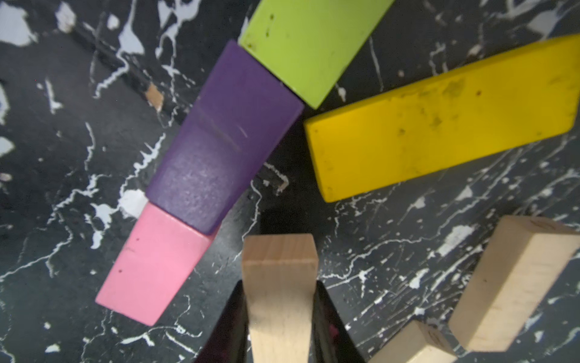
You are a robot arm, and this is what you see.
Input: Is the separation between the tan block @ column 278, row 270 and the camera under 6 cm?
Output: no
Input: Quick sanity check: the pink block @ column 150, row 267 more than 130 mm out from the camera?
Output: no
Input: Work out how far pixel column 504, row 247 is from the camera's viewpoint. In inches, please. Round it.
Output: I'd estimate 4 in.
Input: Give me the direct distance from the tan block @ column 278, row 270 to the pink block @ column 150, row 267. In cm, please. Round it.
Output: 6 cm
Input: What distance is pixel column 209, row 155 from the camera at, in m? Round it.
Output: I'd say 0.07 m.
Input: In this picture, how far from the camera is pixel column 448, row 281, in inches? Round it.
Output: It's roughly 5 in from the lens.
